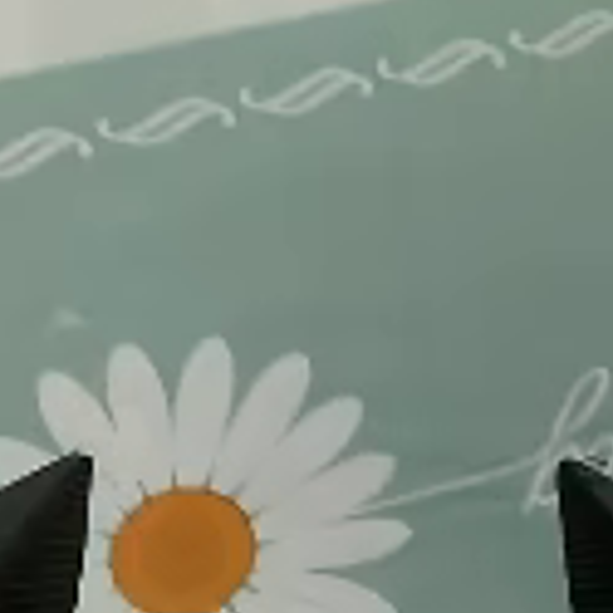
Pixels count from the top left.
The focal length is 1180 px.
Give me the direct distance from the surface at (x=125, y=56) to the surface at (x=129, y=595). Answer in a sentence.
=> The distance of the surface at (x=125, y=56) from the surface at (x=129, y=595) is about 0.136 m.
Where along the depth axis is the surface at (x=125, y=56), counting from the camera? Answer in a sentence.
=> The surface at (x=125, y=56) lies at roughly 0.279 m from the camera.
Tell me how far it is between the surface at (x=394, y=434) and the surface at (x=262, y=316). Reply in plain English.
=> Straight-line distance, the surface at (x=394, y=434) to the surface at (x=262, y=316): 0.048 m.
How far away does the surface at (x=110, y=502) sit from the point where this was shot? Answer in a sentence.
=> Along the camera's viewing axis, the surface at (x=110, y=502) is 0.298 m out.
For this image, determine the depth of the surface at (x=247, y=174). Answer in a sentence.
=> The z-distance from the camera to the surface at (x=247, y=174) is 0.289 m.
